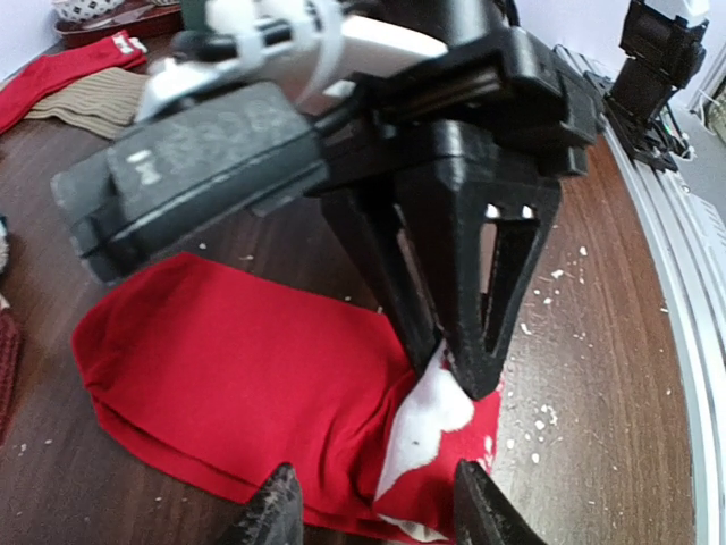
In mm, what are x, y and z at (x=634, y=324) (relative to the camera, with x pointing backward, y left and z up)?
(-184, -150, -23)

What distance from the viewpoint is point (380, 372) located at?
14.4cm

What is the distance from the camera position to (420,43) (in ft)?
0.264

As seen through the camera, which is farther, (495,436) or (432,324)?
(432,324)

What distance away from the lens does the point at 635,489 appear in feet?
0.426

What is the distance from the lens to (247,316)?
0.490 feet

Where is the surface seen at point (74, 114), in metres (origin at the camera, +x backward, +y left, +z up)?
(-0.223, 0.243, 0.138)

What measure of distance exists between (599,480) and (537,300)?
0.095 metres

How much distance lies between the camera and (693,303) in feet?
0.657

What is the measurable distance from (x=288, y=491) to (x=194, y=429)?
0.193 feet

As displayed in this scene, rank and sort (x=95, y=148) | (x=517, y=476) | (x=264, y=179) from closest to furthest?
(x=264, y=179) < (x=517, y=476) < (x=95, y=148)

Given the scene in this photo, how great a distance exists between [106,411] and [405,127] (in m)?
0.149

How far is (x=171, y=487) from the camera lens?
0.371ft

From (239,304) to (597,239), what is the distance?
8.49 inches

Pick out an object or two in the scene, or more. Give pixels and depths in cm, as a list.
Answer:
- red sock (228, 363): 13.7 cm

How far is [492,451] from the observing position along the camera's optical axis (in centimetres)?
11.1

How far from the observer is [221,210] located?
62 millimetres

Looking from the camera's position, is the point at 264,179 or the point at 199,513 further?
the point at 199,513
